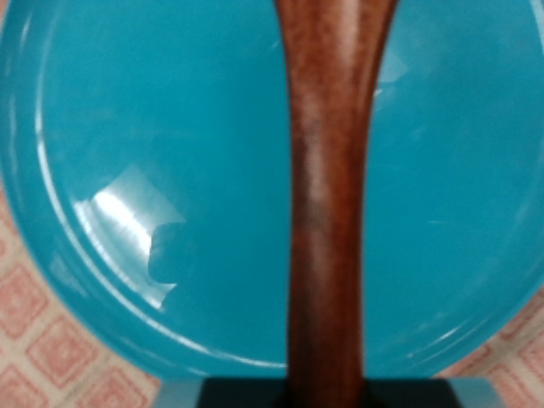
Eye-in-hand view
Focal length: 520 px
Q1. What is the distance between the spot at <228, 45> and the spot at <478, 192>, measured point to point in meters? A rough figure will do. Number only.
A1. 0.09

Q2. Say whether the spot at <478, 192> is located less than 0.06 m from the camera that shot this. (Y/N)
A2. N

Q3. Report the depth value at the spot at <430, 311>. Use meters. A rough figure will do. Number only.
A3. 0.15

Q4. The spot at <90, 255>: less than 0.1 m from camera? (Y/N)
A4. N

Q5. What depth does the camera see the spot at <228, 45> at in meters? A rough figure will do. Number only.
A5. 0.16

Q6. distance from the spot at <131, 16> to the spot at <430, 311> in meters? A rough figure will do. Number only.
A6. 0.13

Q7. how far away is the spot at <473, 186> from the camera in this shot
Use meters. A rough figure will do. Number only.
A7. 0.15

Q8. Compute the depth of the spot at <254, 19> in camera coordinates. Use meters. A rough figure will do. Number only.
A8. 0.16

